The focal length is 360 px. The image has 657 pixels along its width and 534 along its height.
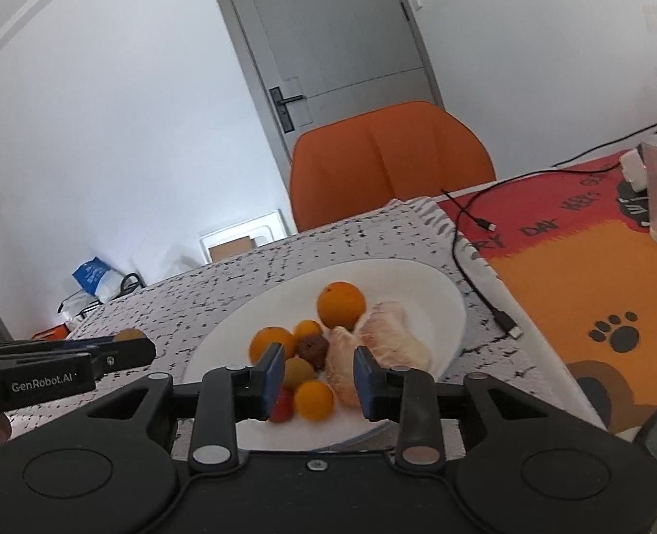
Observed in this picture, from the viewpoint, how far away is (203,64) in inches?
58.44

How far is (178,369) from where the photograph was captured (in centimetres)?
32.0

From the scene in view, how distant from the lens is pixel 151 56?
4.721 ft

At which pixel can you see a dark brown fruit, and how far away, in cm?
[313,351], 24.5 cm

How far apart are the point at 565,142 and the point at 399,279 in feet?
2.731

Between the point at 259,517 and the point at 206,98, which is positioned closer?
the point at 259,517

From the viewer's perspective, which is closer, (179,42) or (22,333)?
(179,42)

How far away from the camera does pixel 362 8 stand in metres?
1.397

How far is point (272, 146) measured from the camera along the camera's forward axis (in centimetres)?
165.4

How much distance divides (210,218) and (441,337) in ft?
5.755

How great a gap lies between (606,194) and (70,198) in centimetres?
236.0

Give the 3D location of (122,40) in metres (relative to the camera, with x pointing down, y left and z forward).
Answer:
(-1.209, 1.089, 1.380)

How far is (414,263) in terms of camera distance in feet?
0.921

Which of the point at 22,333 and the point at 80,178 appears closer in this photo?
the point at 80,178

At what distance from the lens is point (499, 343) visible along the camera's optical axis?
8.62 inches

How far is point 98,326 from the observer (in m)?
0.515

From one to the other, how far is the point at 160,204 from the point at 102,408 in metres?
1.930

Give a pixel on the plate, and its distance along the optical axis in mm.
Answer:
(403, 272), 285 mm

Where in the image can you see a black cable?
(506, 320)

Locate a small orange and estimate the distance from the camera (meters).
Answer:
(315, 398), 0.204 meters

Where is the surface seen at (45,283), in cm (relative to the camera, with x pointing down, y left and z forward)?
(11.3, 195.3, 189.9)
